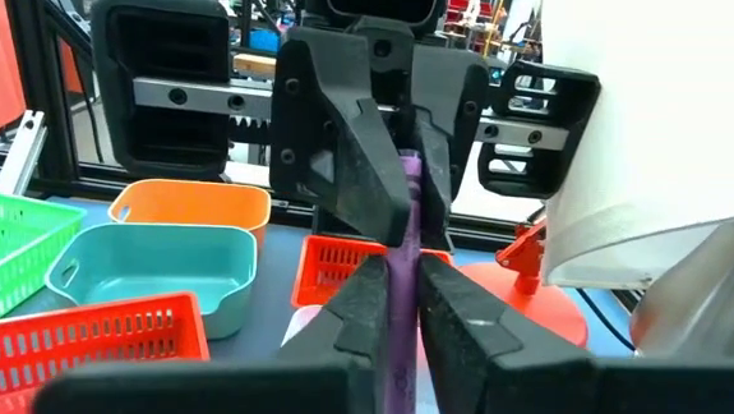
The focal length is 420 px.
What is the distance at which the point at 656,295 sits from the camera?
245 mm

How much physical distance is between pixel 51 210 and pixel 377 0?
396 millimetres

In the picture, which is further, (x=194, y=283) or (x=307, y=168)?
(x=194, y=283)

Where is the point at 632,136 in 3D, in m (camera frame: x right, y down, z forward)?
(0.097, -0.026, 0.153)

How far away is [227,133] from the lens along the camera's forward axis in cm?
16.1

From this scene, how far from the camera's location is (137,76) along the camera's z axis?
0.467 feet

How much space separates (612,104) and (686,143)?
0.034m

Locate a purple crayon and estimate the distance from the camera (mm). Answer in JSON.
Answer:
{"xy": [402, 279], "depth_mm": 99}

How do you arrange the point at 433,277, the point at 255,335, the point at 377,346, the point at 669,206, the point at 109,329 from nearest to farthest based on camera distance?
the point at 377,346 < the point at 433,277 < the point at 669,206 < the point at 109,329 < the point at 255,335

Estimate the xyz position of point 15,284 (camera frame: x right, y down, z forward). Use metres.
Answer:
(-0.290, 0.064, 0.334)

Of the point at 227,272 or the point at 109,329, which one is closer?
the point at 109,329

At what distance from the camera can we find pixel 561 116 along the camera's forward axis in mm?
179

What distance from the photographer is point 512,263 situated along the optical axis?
0.427m

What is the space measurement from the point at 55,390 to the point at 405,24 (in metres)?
0.164

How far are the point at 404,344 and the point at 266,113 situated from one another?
0.320 feet

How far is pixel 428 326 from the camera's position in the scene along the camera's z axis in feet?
0.305

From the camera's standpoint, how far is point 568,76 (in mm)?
162

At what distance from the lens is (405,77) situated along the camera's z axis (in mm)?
163
